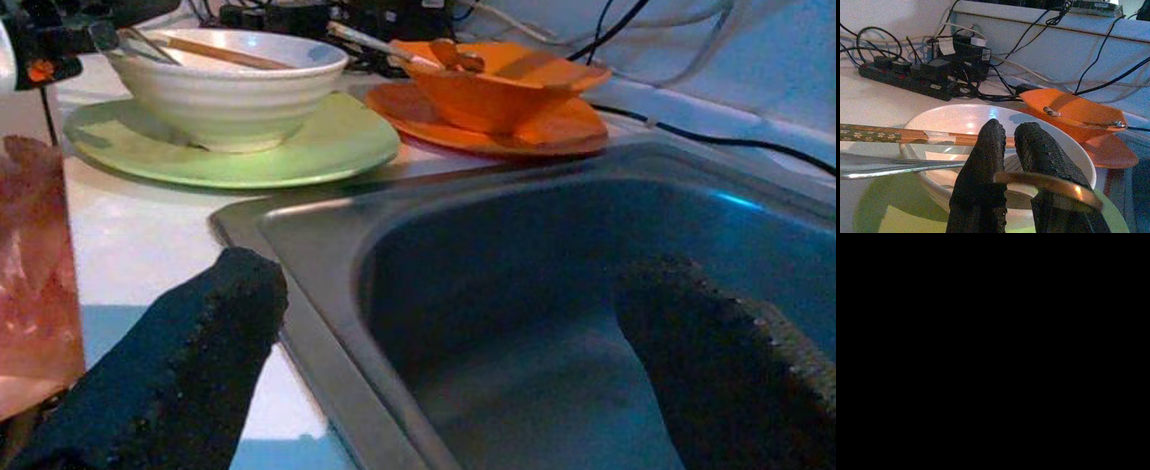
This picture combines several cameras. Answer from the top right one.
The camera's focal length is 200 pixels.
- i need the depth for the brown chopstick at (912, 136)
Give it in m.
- approx. 0.149 meters
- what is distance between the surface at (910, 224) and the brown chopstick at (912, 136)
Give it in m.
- approx. 0.070 meters
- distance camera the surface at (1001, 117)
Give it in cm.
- approx. 24.8 centimeters
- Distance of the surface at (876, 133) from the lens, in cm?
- approx. 13.7 centimeters
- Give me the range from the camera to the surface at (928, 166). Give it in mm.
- approx. 131 millimeters
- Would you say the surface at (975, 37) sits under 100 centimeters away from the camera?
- yes
